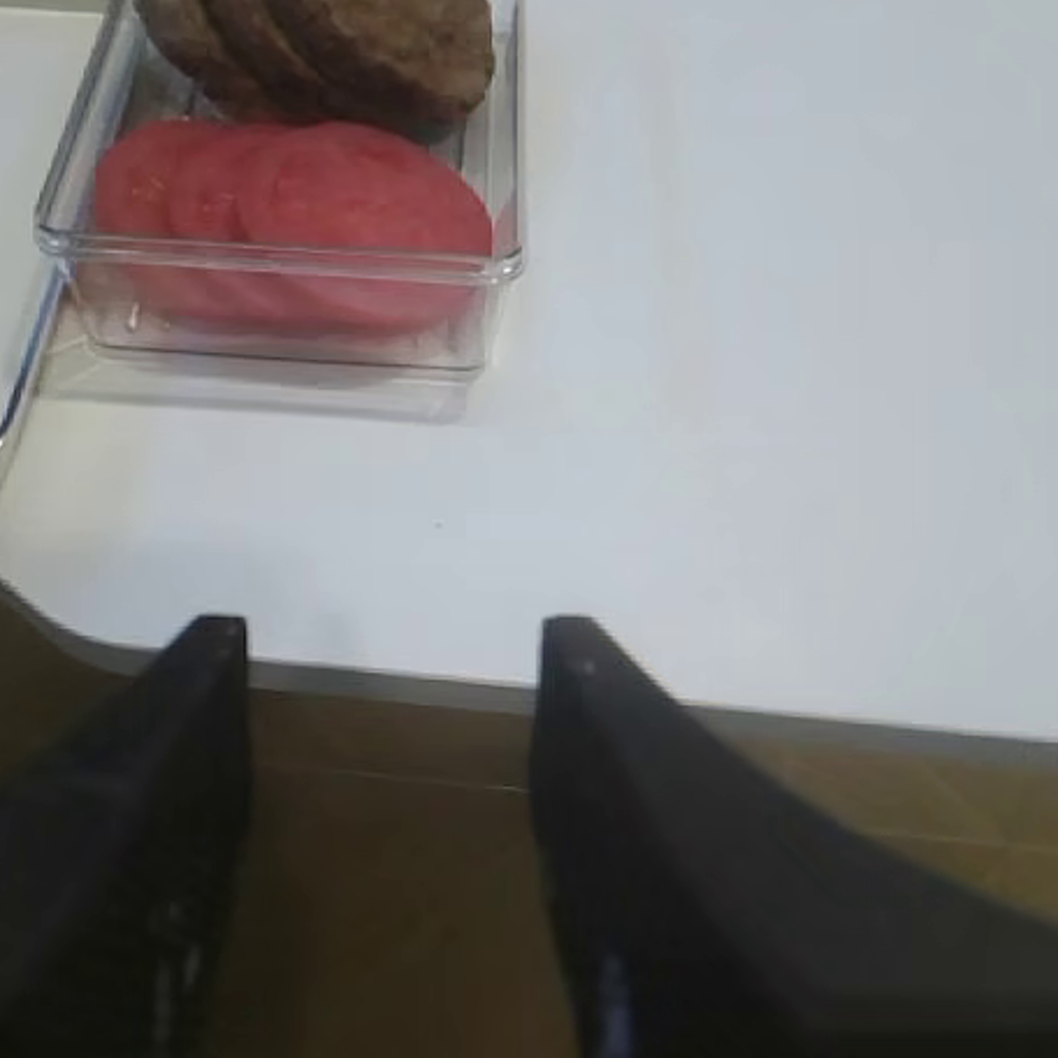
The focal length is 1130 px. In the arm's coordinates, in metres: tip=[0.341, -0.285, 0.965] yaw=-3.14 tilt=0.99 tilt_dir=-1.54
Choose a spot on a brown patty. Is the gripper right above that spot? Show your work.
Brown patty: pixel (388, 19)
Going straight down, the gripper lands at: (411, 971)
Gap right in the picture ~ -0.006 m
Gap up in the picture ~ 0.264 m
Picture right, in the arm's axes = (cos(yaw), sin(yaw)) = (cos(-3.14), sin(-3.14)) = (-1.000, -0.002)
Picture up, in the arm's axes = (-sin(yaw), cos(yaw)) = (0.002, -1.000)
Move = gap right * picture right + gap up * picture up = -0.006 * (-1.000, -0.002) + 0.264 * (0.002, -1.000) = (0.007, -0.264) m
New position = tip + move = (0.341, -0.285) + (0.007, -0.264) = (0.348, -0.549) m
Distance to move = sqrt(0.007**2 + (-0.264)**2) = 0.264 m
Lined up (within 0.02 m)? 0.264 >= 0.02, so no
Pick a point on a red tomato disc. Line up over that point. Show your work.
Red tomato disc: pixel (337, 186)
Going straight down, the gripper lands at: (411, 971)
Gap right in the picture ~ -0.021 m
Gap up in the picture ~ 0.210 m
Picture right, in the arm's axes = (cos(yaw), sin(yaw)) = (cos(-3.14), sin(-3.14)) = (-1.000, -0.002)
Picture up, in the arm's axes = (-sin(yaw), cos(yaw)) = (0.002, -1.000)
Move = gap right * picture right + gap up * picture up = -0.021 * (-1.000, -0.002) + 0.210 * (0.002, -1.000) = (0.021, -0.210) m
New position = tip + move = (0.341, -0.285) + (0.021, -0.210) = (0.362, -0.495) m
Distance to move = sqrt(0.021**2 + (-0.210)**2) = 0.211 m
Lined up before moving (within 0.02 m)? 0.211 >= 0.02, so no
